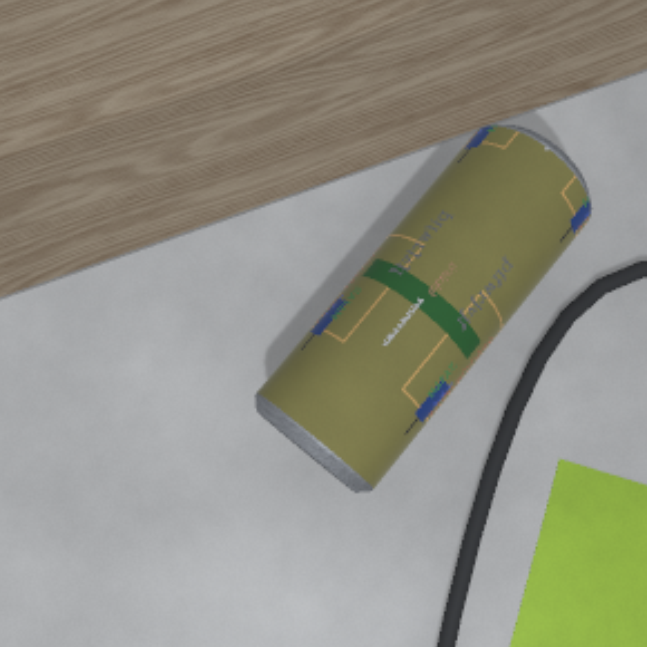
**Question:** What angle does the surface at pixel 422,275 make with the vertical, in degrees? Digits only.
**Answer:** 79

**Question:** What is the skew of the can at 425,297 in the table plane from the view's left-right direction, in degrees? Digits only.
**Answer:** 51

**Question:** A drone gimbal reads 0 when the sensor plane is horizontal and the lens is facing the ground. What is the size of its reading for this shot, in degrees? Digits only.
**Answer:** 13

